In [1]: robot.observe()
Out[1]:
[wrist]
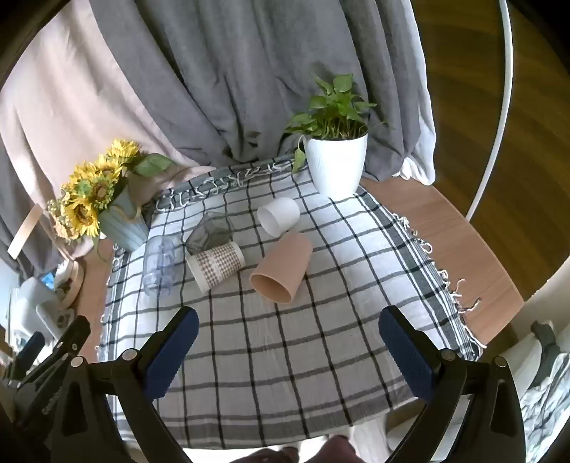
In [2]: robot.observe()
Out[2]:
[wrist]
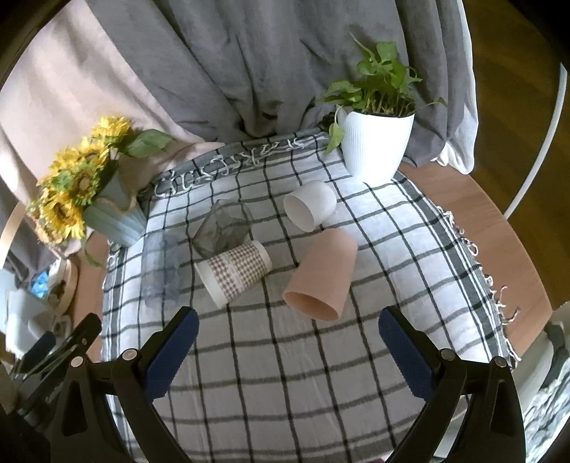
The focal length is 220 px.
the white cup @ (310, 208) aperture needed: 8.5 centimetres.
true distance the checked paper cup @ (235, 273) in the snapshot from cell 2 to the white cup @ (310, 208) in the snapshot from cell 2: 13.6 centimetres.
